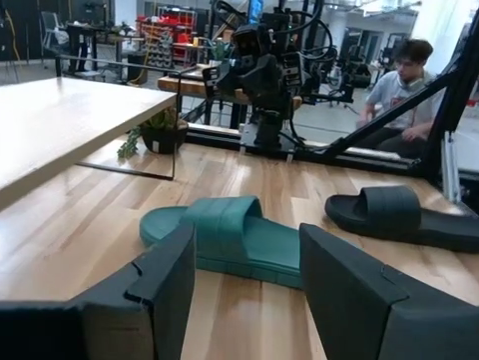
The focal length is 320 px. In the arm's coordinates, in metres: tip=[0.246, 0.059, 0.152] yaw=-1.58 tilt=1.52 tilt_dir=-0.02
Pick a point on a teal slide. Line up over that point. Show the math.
Teal slide: at (233, 232)
Going straight down, the gripper lands: below the image
Error right in the image ≈ 0.015 m
Error up in the image ≈ 0.211 m
Image right, in the arm's axes = (cos(yaw), sin(yaw)) = (cos(-1.58), sin(-1.58)) = (-0.009, -1.000)
Image up, in the arm's axes = (-sin(yaw), cos(yaw)) = (1.000, -0.009)
Move = error right * image right + error up * image up = 0.015 * (-0.009, -1.000) + 0.211 * (1.000, -0.009) = (0.211, -0.017) m
New position = tip + move = (0.246, 0.059) + (0.211, -0.017) = (0.457, 0.042) m
Length of the move = sqrt(0.211^2 + (-0.017)^2) = 0.212 m
Lined up before moving (within 0.02 m)? 0.212 >= 0.02, so no
